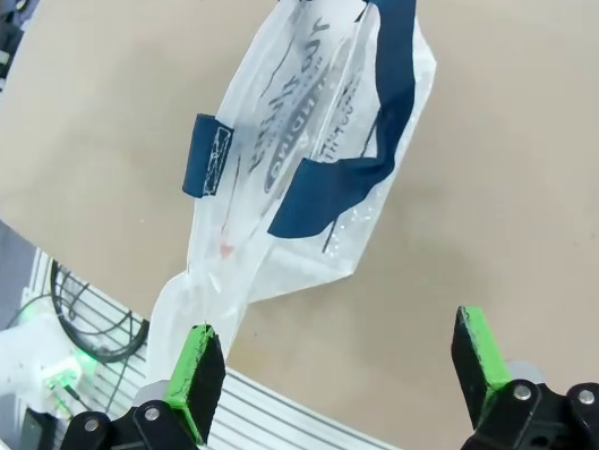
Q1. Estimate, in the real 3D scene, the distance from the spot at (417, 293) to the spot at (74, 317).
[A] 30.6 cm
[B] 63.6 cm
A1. [B]

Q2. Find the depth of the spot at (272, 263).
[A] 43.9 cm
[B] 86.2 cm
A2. [A]

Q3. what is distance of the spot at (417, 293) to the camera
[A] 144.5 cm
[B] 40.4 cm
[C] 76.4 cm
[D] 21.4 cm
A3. [B]

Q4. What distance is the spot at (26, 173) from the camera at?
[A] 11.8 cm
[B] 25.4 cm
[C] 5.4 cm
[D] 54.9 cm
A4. [D]

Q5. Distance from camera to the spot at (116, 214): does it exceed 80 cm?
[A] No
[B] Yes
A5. [A]

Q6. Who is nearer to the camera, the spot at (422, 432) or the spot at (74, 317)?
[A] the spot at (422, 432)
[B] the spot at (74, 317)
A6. [A]

